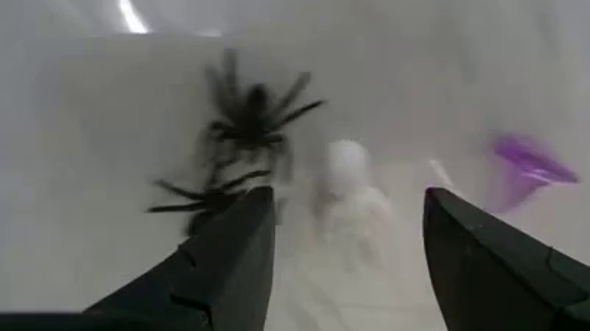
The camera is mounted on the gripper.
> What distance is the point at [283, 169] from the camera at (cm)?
Depth: 13 centimetres.
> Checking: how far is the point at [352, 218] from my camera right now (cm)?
13 centimetres.
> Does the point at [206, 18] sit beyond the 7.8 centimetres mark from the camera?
Yep.
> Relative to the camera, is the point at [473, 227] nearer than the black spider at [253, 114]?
Yep.
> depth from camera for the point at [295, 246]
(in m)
0.13 metres from the camera.
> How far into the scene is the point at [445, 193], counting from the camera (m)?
Approximately 0.10 metres.
